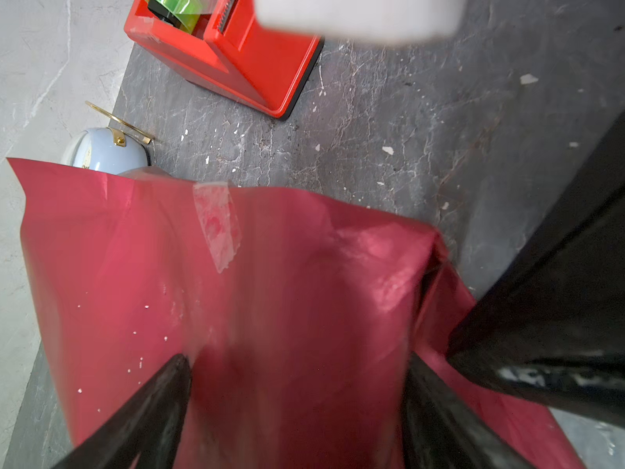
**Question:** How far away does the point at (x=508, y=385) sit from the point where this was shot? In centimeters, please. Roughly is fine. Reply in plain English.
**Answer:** The point at (x=508, y=385) sits 8 cm from the camera.

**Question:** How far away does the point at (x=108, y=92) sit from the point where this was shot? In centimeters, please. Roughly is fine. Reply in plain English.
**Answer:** The point at (x=108, y=92) sits 37 cm from the camera.

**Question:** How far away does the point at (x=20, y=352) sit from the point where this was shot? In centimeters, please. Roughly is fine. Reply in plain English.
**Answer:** The point at (x=20, y=352) sits 38 cm from the camera.

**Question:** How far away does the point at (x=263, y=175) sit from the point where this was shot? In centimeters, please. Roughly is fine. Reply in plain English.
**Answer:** The point at (x=263, y=175) sits 19 cm from the camera.

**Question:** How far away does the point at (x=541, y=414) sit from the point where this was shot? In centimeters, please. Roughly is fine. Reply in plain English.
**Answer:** The point at (x=541, y=414) sits 10 cm from the camera.

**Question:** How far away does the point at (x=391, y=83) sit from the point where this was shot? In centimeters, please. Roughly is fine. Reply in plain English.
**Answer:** The point at (x=391, y=83) sits 15 cm from the camera.

